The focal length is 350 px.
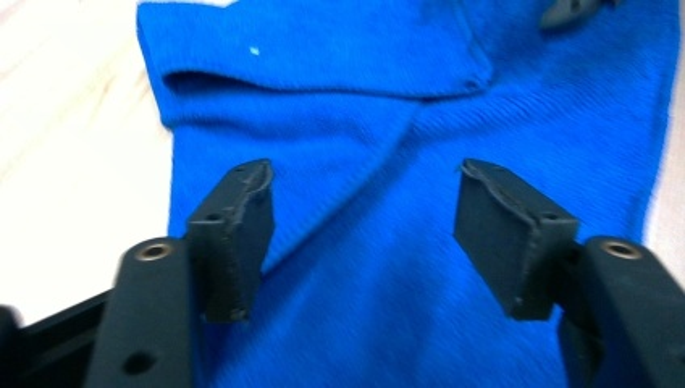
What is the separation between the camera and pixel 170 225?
0.127 meters

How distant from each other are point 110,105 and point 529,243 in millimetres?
191

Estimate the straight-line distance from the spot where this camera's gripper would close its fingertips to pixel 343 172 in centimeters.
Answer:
3.4

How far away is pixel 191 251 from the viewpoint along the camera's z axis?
7.2 centimetres

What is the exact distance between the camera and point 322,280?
128 millimetres

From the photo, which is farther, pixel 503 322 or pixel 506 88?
pixel 506 88

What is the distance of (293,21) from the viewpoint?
17.3 centimetres

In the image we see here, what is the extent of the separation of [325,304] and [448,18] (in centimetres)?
15.1

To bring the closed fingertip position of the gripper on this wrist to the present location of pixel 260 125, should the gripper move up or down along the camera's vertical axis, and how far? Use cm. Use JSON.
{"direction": "up", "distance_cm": 3.1}

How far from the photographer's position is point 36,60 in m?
0.189

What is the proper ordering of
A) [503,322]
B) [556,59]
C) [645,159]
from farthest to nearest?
1. [556,59]
2. [645,159]
3. [503,322]

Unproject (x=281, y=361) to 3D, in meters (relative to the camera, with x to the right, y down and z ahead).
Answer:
(-0.020, 0.056, 0.117)

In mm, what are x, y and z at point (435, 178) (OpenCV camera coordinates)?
(38, -6, 143)

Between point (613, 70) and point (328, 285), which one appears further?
point (613, 70)

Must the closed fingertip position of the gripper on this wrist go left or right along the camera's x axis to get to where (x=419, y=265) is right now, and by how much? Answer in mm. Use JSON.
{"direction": "right", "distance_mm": 18}

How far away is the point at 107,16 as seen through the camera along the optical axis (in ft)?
0.660

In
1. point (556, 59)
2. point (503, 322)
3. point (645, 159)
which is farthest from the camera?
point (556, 59)

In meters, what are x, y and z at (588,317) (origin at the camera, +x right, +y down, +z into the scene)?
(0.044, 0.022, 0.063)

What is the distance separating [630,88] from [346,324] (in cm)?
16.2

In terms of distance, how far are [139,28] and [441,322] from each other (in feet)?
0.554

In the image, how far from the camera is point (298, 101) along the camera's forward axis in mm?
152

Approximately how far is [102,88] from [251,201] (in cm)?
15.0

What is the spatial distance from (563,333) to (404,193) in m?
0.080

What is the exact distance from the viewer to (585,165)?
14.2cm

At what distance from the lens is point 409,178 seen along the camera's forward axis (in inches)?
5.64

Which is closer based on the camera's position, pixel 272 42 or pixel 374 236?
pixel 374 236

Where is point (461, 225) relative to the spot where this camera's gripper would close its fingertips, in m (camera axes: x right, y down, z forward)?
(0.024, 0.007, -0.013)
